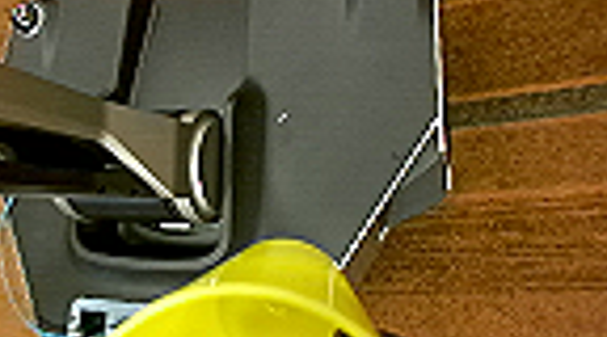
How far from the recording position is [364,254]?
1.411ft

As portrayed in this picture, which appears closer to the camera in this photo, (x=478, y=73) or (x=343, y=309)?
(x=343, y=309)

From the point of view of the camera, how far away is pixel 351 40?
447mm

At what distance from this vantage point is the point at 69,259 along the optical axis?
0.494 m

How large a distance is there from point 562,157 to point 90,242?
714 mm

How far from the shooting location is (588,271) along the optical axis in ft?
1.958

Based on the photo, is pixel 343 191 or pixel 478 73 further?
pixel 478 73

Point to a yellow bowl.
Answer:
(233, 322)

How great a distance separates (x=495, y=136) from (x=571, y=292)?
0.277 m

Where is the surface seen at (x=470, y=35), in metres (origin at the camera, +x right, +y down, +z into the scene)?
(0.293, -0.234, 0.672)

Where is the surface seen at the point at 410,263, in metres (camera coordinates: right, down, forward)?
(0.192, 0.170, 0.675)

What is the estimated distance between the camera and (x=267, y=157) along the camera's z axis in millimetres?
434

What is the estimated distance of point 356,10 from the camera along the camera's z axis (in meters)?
0.453

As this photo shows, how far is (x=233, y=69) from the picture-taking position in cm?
51.4

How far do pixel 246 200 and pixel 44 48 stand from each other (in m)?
0.422

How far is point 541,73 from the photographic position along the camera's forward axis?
0.640 metres

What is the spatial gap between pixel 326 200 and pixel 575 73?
51.2cm

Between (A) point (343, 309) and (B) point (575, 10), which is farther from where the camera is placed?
(B) point (575, 10)
